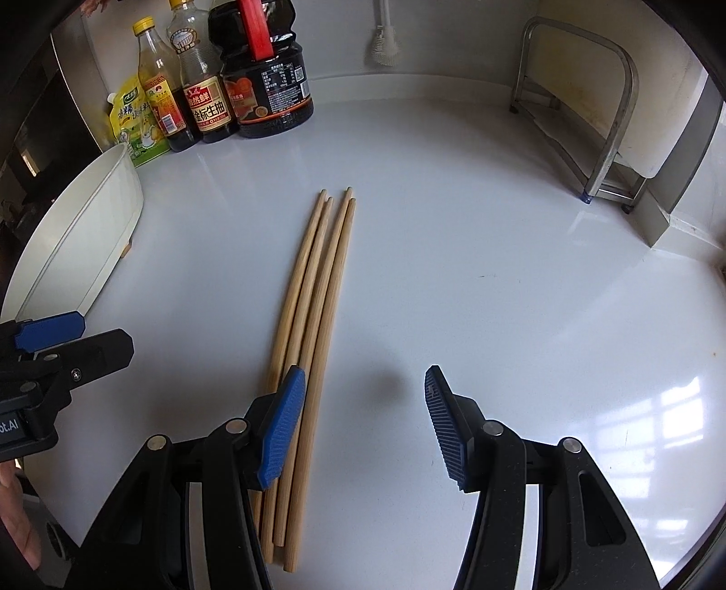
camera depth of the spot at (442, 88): 11.3in.
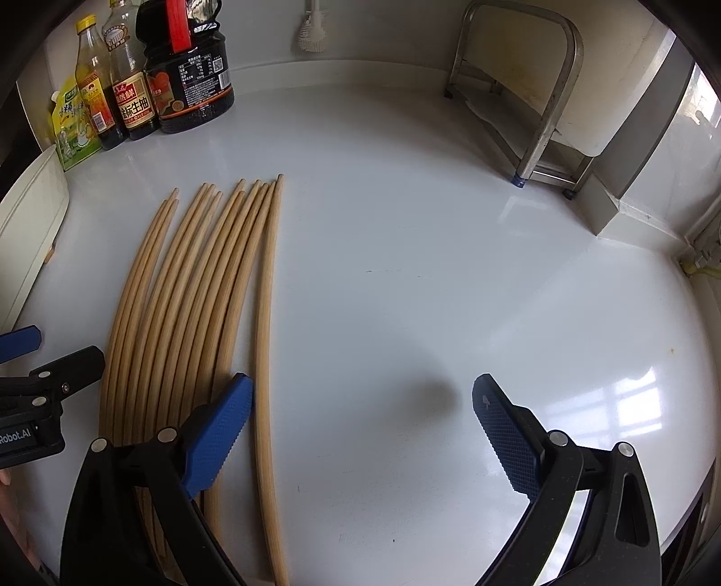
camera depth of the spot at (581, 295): 6.0in.
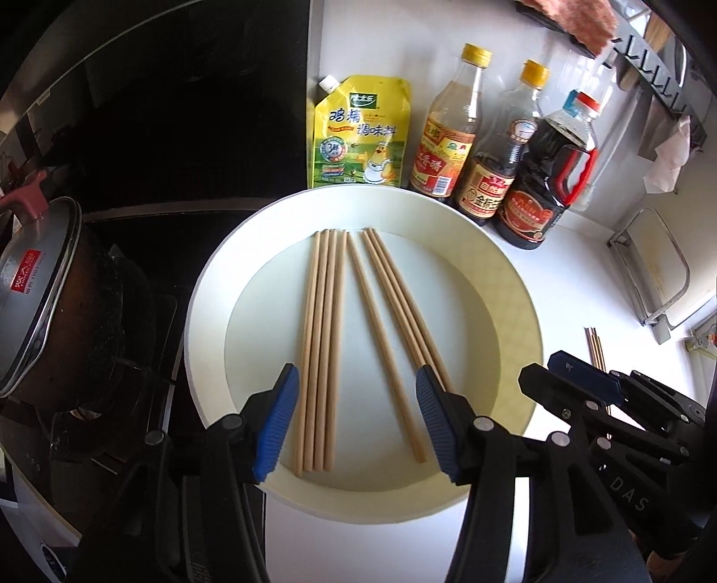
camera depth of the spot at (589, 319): 12.5in.
